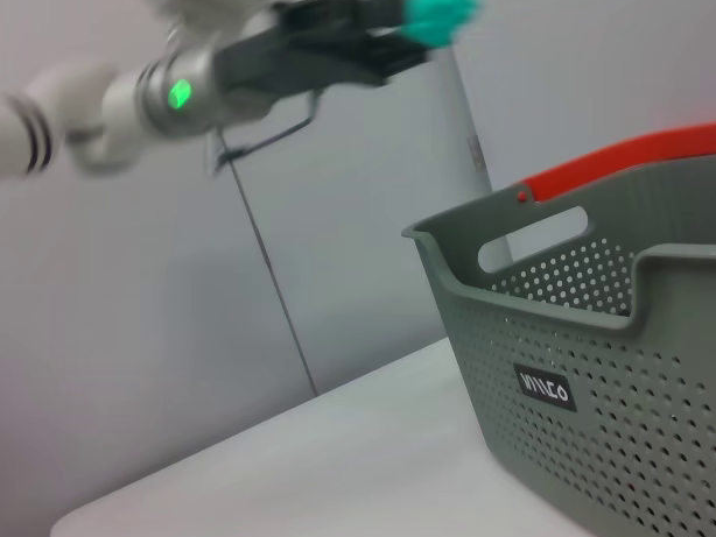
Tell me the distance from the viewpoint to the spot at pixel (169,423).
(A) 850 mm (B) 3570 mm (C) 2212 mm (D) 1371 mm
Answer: (A)
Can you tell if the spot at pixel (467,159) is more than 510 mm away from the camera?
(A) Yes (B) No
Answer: (A)
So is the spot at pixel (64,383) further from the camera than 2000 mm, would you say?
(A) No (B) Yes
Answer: (A)
